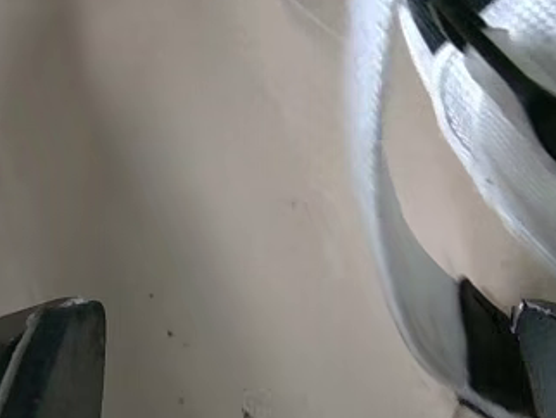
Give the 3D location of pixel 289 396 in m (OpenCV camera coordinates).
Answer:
(0.002, 0.042, 0.148)

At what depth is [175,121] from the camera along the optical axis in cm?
18.8

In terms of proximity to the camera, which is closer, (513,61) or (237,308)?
(513,61)

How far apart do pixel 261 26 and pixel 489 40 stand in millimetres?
105

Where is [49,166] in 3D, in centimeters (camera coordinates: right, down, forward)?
(-7.1, -1.3, 20.5)

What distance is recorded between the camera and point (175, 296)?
0.170 m

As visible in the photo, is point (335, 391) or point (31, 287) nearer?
point (335, 391)

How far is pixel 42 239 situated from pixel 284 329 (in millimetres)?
86

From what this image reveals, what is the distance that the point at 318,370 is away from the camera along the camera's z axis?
5.80 inches

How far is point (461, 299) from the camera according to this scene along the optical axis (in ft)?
0.398

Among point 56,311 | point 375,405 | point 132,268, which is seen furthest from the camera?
point 132,268

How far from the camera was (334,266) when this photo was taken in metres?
0.153

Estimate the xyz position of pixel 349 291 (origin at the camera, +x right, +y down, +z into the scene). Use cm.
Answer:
(1.6, 1.8, 15.0)

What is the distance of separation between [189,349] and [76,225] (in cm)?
5.6

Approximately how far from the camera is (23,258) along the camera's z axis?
0.199 meters

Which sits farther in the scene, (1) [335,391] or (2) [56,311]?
(1) [335,391]

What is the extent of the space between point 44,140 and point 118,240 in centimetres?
4.9

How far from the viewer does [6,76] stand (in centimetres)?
22.7

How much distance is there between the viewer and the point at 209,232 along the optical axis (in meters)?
0.171

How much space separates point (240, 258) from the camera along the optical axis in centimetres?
16.5

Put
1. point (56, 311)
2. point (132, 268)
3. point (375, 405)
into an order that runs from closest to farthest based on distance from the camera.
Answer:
1. point (56, 311)
2. point (375, 405)
3. point (132, 268)

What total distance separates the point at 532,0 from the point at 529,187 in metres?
0.024

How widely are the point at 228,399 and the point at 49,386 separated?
0.292 feet
